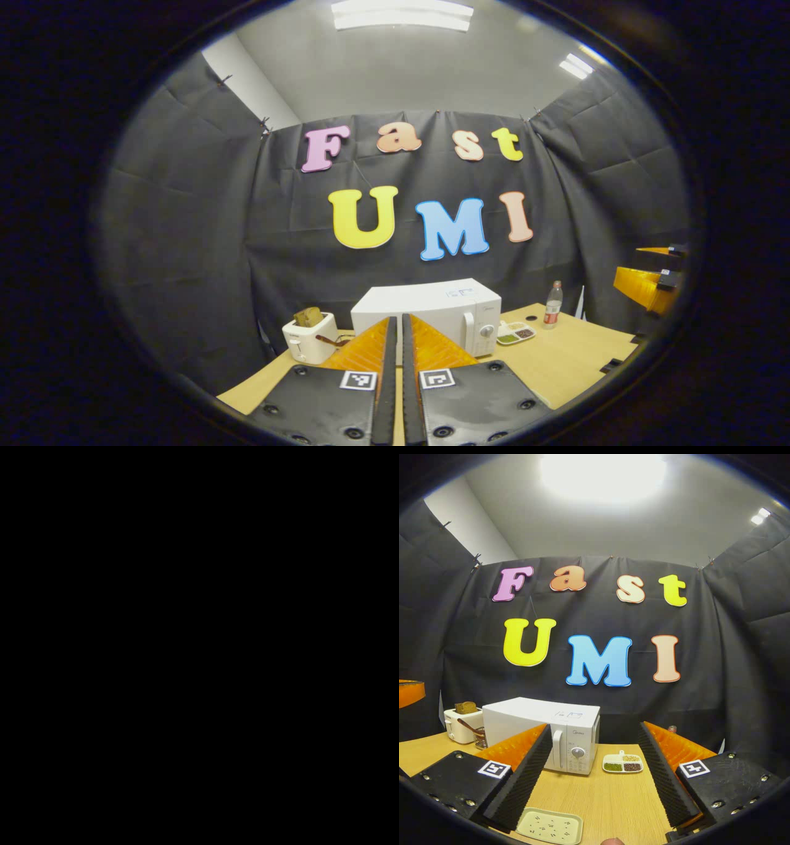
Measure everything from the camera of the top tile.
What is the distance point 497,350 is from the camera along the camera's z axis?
0.50 meters

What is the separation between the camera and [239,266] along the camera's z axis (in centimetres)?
73.7

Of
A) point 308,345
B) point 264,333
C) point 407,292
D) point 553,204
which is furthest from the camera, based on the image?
point 553,204

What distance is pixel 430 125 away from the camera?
3.480 ft

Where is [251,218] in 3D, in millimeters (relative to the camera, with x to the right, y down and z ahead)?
(-786, -59, 871)

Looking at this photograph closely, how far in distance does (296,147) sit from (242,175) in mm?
382

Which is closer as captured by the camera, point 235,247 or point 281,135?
point 235,247

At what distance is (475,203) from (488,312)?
66.9 centimetres

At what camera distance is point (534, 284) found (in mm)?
867

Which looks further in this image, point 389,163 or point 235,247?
point 389,163

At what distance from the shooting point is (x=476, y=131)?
1.08 metres

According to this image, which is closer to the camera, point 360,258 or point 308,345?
point 308,345

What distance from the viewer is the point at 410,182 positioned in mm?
993

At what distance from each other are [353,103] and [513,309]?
9.755ft

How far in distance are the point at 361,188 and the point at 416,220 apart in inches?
13.02

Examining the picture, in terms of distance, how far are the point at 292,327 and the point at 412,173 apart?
0.96 metres

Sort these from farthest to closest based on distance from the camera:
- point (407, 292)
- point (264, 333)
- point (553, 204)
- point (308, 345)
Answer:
point (553, 204) → point (264, 333) → point (407, 292) → point (308, 345)

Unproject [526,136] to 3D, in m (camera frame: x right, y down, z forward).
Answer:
(0.967, -0.755, 1.070)

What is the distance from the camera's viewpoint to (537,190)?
99.3cm

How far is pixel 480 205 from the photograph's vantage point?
96.8 cm

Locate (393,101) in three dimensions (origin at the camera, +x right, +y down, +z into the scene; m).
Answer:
(-0.017, -1.882, 2.119)

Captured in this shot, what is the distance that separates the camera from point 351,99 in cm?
205.5

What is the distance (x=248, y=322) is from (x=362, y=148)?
4.071 feet
